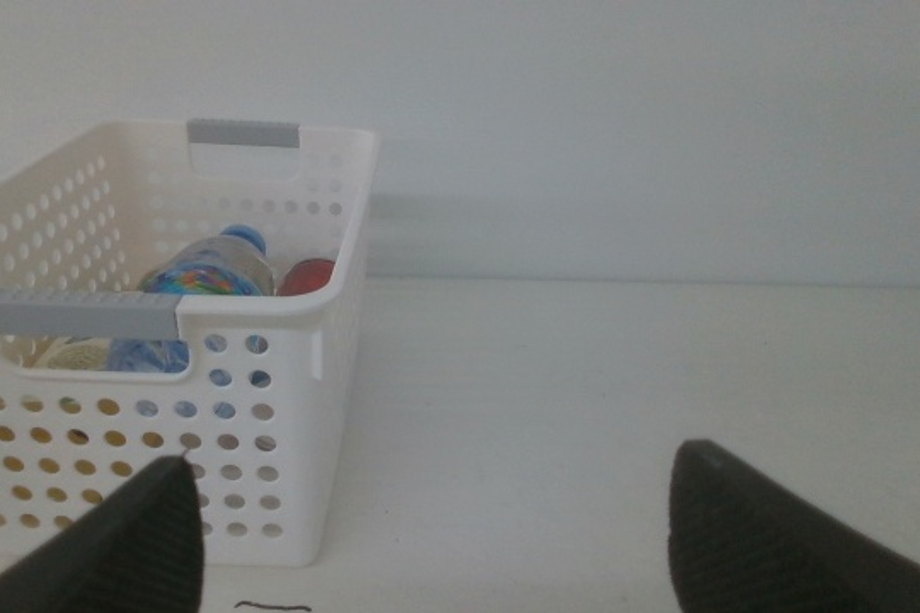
Input: Determine the left-right offset of the red can at column 305, row 274 from the fingertips. Use cm.
Output: 7.3 centimetres to the left
Input: Determine whether the dustbin at column 276, row 445 is within 40 centimetres of the end-effector fingertips.
Output: Yes
Input: How far away along the pointing direction is the red can at column 305, row 274 from the gripper fingertips, in cm?
Output: 38.7 centimetres
